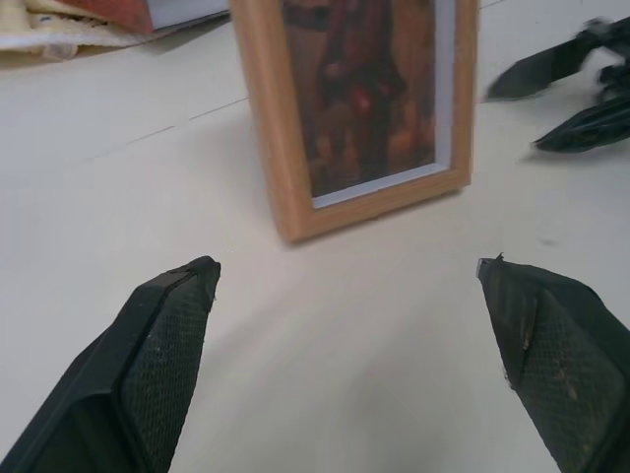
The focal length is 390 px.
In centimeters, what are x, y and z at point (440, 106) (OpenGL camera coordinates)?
(6.2, 6.5, -19.2)

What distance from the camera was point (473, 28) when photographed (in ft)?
0.57

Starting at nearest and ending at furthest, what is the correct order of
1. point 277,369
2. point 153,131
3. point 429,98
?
1. point 277,369
2. point 429,98
3. point 153,131

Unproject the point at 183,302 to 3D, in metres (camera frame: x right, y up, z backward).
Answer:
(-0.027, -0.013, -0.081)

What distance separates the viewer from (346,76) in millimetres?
170

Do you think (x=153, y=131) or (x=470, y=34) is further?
(x=153, y=131)

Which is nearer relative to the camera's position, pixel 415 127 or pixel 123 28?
pixel 415 127

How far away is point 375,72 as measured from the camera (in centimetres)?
17.5

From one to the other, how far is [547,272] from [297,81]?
12.0cm

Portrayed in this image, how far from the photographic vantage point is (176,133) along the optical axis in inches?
10.38

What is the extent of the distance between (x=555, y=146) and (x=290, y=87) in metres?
0.17

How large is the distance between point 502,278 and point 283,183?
10.7 centimetres

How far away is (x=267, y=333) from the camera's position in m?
0.15

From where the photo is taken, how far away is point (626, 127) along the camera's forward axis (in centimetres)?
21.5

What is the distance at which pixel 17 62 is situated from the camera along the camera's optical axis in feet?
1.13

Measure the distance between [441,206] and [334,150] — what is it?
68 millimetres

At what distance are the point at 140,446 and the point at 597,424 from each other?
7.2 cm

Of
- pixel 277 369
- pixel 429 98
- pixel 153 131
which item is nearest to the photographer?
pixel 277 369

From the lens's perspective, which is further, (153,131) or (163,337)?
(153,131)

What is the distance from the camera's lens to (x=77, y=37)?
339 millimetres

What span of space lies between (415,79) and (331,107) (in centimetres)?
4.6

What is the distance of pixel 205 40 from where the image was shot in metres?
0.37

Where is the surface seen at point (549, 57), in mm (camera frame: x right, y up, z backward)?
(161, 124, -263)
